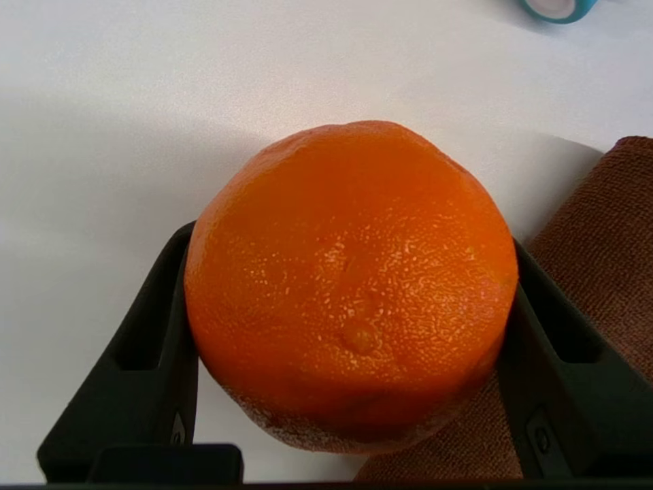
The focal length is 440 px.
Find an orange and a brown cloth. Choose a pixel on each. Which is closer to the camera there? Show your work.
Orange: pixel (352, 266), depth ≈ 7.3 cm
Brown cloth: pixel (633, 247), depth ≈ 12.6 cm
Compare the depths: 7.3 < 12.6
Answer: orange
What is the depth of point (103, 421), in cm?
6.9
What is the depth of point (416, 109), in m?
0.15
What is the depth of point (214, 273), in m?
0.08
